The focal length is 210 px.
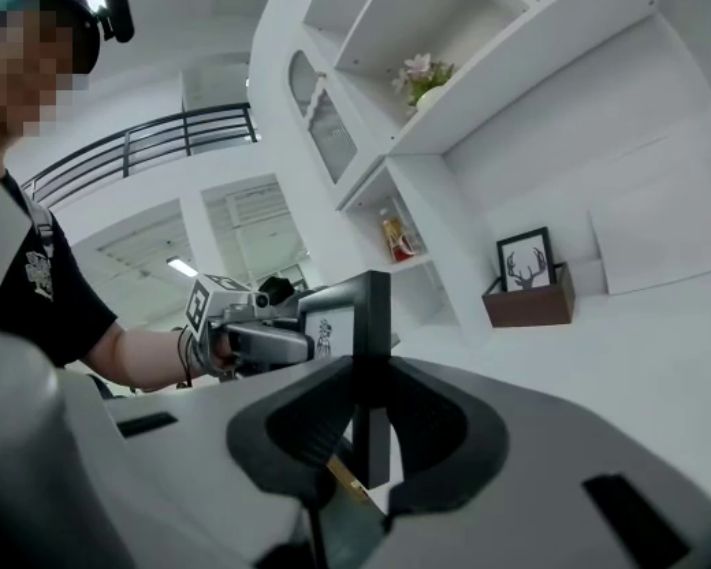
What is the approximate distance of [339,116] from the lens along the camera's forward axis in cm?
46.1

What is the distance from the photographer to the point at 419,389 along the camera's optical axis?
8.4 centimetres

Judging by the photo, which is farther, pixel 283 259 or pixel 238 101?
pixel 283 259

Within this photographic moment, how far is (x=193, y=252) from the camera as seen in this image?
1.579 metres

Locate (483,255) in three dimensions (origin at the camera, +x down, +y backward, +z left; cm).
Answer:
(-7.7, -51.5, -36.1)

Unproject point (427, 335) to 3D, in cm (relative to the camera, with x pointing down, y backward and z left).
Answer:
(17.1, -64.7, -23.1)

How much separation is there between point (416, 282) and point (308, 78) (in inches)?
32.19

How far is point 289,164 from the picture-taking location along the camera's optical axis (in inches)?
60.53

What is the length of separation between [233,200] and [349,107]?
2.601m

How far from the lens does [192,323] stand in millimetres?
223

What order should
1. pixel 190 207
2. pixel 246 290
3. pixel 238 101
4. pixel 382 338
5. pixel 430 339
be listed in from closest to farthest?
pixel 382 338 < pixel 246 290 < pixel 430 339 < pixel 190 207 < pixel 238 101

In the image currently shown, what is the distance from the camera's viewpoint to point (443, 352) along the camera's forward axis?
0.515 meters

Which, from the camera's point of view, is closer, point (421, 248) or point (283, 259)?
point (421, 248)

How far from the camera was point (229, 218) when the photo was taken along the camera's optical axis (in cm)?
269.5

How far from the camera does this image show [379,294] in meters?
0.112

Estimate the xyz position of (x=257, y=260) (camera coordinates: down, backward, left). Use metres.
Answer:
(-0.410, -3.618, 1.801)

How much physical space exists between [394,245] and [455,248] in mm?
235

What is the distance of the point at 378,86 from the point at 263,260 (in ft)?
12.079

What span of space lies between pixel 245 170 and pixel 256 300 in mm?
2212

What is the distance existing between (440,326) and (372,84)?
796mm

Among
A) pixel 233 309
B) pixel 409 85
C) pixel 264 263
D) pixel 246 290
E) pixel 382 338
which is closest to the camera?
pixel 382 338

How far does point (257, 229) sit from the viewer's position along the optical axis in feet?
11.143

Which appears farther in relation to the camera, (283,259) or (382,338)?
(283,259)
